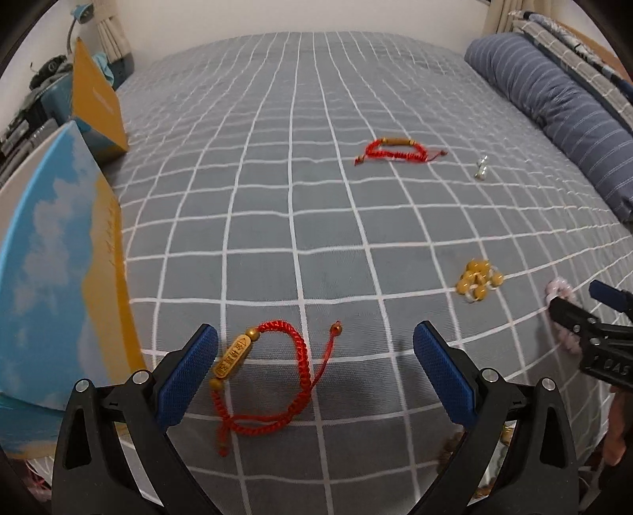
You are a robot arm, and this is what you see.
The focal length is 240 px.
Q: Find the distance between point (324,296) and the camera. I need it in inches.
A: 5.8
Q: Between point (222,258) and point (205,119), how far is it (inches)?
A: 11.1
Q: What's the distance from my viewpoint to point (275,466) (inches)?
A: 3.7
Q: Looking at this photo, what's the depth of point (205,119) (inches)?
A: 12.0
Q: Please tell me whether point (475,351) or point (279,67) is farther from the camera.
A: point (279,67)
